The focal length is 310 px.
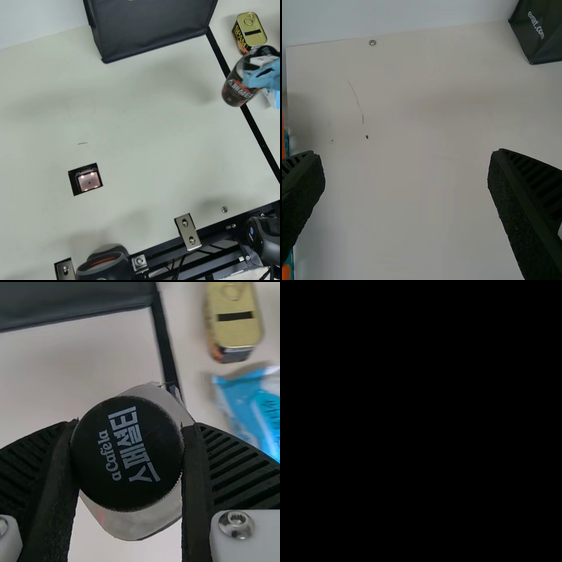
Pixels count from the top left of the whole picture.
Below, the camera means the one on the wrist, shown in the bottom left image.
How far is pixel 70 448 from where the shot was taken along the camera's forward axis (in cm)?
10.5

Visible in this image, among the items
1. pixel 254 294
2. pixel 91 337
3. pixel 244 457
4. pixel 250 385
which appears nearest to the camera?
pixel 244 457

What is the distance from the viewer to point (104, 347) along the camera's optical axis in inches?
15.78

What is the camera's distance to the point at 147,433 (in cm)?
9.9

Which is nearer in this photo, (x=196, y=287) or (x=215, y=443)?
(x=215, y=443)

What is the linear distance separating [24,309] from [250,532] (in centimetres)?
40.5

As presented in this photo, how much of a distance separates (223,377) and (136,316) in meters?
0.139

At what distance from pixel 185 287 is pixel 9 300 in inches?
8.83

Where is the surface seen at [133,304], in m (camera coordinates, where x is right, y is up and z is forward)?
(-0.008, 0.152, 0.402)

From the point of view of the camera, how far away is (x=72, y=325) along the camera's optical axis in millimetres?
413

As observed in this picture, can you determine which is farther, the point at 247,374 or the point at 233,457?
the point at 247,374

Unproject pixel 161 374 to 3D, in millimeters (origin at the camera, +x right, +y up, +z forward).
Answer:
(27, 58, 386)

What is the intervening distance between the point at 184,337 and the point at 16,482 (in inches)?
13.61

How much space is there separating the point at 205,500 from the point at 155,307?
0.374 meters

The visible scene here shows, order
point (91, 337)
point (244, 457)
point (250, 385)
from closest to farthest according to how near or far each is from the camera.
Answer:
point (244, 457)
point (250, 385)
point (91, 337)

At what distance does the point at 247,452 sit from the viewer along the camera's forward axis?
9.5 cm

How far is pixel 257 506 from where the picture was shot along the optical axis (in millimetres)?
74

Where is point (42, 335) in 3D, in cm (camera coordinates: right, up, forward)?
(-12.9, 11.5, 41.3)

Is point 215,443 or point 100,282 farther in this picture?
point 100,282

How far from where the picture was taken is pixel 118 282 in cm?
36.4

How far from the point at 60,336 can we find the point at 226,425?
0.241m

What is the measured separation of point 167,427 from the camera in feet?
0.325

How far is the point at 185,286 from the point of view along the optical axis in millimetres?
414
